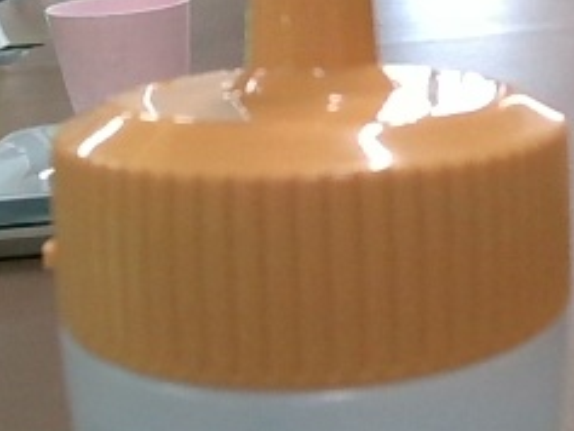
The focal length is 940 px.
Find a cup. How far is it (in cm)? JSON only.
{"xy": [119, 52], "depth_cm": 48.4}
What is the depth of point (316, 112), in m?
0.082
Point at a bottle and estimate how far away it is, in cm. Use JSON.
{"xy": [308, 255], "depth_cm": 7.1}
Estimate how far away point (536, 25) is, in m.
0.986
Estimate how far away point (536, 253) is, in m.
0.080
